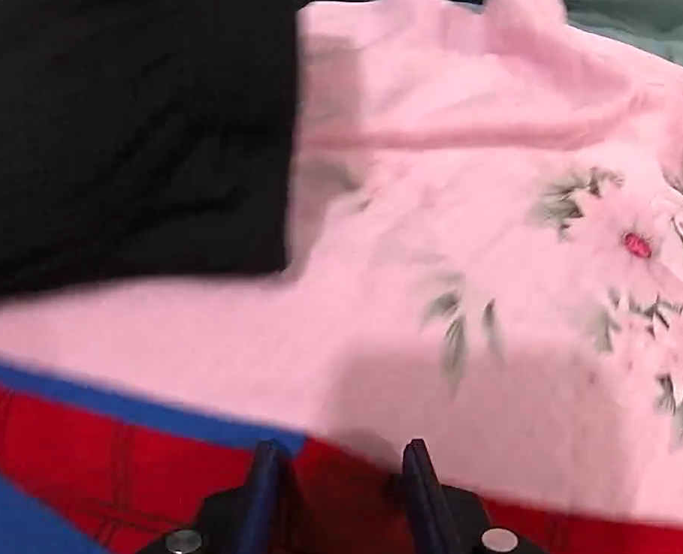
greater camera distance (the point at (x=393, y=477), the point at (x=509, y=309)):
point at (x=509, y=309)
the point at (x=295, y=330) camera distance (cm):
15.5
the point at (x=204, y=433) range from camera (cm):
13.1
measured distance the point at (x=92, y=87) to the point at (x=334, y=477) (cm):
14.8
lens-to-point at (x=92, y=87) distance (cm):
13.2
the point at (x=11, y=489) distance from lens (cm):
11.2
